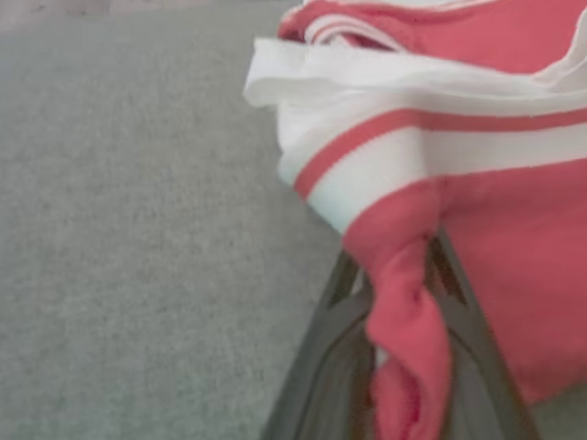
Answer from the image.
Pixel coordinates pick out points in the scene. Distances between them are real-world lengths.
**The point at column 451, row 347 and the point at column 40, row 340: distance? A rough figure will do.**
The point at column 40, row 340 lies at a distance from the point at column 451, row 347 of about 4 in.

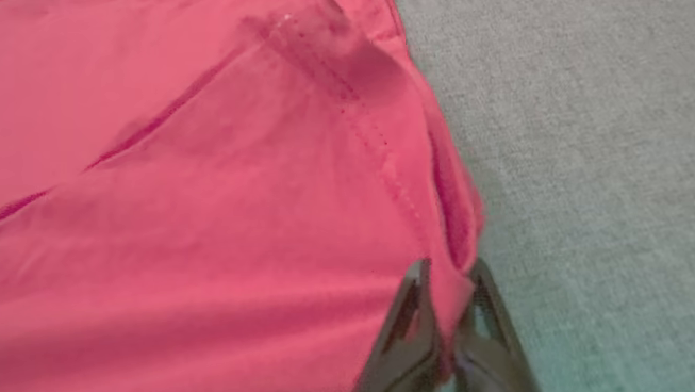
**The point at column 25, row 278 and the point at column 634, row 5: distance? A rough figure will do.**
The point at column 634, row 5 lies at a distance from the point at column 25, row 278 of about 9 in.

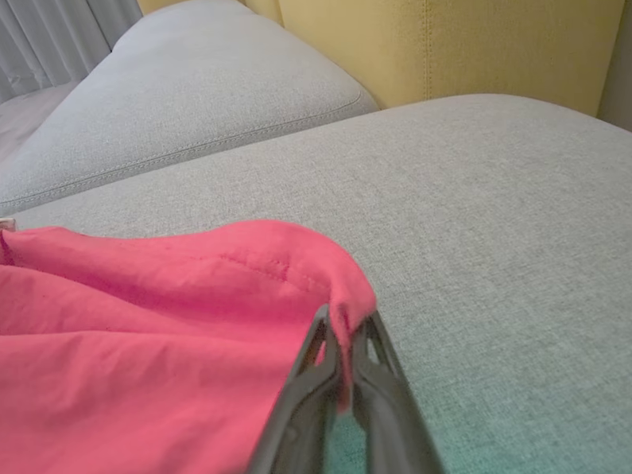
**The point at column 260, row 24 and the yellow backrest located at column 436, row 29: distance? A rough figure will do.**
The yellow backrest located at column 436, row 29 lies at a distance from the point at column 260, row 24 of about 30 in.

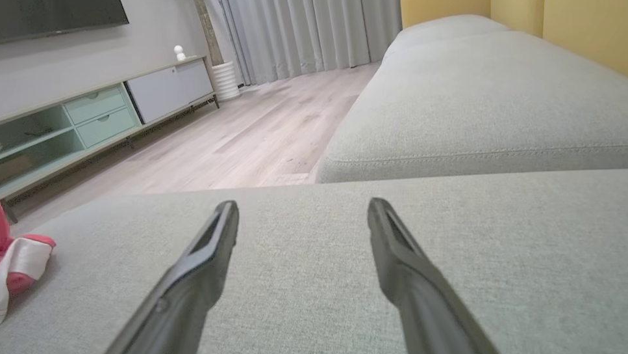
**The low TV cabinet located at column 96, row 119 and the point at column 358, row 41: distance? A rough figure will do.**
The point at column 358, row 41 lies at a distance from the low TV cabinet located at column 96, row 119 of about 101 in.

